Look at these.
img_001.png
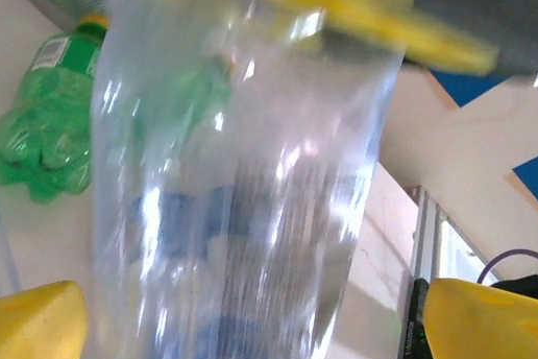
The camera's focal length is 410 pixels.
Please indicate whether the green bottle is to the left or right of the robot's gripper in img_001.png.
left
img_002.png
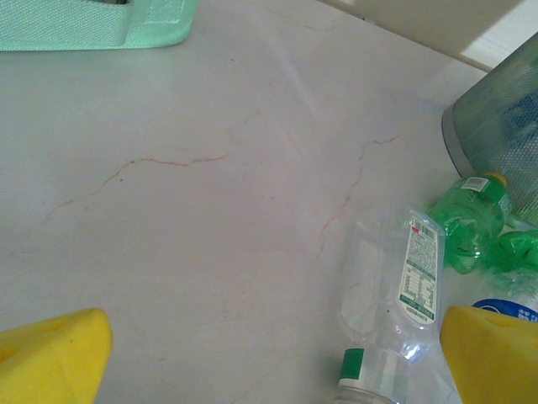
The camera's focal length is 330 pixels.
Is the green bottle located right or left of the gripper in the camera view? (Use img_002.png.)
right
